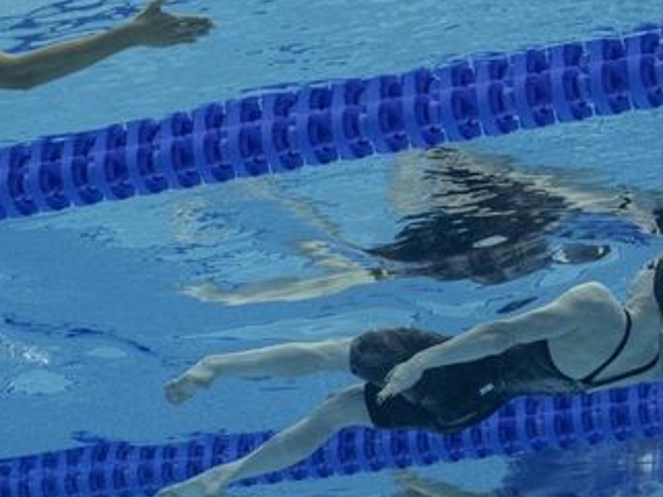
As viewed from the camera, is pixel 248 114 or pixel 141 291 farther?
pixel 141 291

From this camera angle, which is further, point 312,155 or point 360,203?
point 360,203

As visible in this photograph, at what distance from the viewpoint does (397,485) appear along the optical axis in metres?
27.2

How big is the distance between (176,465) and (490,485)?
11767mm

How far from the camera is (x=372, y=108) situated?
34.5ft

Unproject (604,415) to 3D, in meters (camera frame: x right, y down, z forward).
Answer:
(1.44, 0.88, 16.39)

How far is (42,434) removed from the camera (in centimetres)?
2457

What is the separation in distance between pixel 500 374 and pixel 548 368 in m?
0.21

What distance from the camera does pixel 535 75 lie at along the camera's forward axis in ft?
33.7

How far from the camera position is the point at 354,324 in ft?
69.8

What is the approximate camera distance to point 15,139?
16263 mm

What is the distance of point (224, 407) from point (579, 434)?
7.49 m

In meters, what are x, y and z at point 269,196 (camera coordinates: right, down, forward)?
(-0.35, -0.29, 17.51)

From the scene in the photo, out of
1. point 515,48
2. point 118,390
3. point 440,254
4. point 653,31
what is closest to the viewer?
point 653,31

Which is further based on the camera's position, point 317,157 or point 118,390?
point 118,390

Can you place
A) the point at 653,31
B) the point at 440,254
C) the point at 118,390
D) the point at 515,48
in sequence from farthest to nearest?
the point at 118,390, the point at 440,254, the point at 515,48, the point at 653,31

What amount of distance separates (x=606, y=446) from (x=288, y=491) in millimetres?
4916

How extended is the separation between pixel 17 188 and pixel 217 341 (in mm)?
10527

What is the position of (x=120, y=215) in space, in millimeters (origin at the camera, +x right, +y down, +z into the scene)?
(-1213, -190, 17771)

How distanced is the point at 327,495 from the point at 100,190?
1667 cm

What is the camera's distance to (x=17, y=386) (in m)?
22.6

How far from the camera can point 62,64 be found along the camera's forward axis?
1046 centimetres

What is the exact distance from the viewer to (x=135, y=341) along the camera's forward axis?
2139 centimetres
